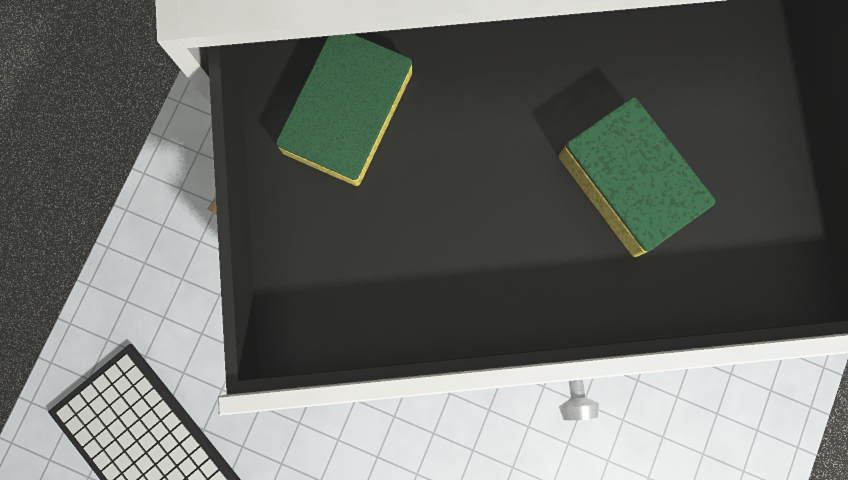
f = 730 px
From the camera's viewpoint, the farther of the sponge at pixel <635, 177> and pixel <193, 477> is pixel <193, 477>.
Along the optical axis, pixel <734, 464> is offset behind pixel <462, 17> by 44.1 cm.
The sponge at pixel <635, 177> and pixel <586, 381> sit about 47.9 cm from each other.
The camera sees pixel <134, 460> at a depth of 91.1 cm.
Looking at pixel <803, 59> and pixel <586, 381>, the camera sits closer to pixel <803, 59>.
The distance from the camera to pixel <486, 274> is 55.3 cm.
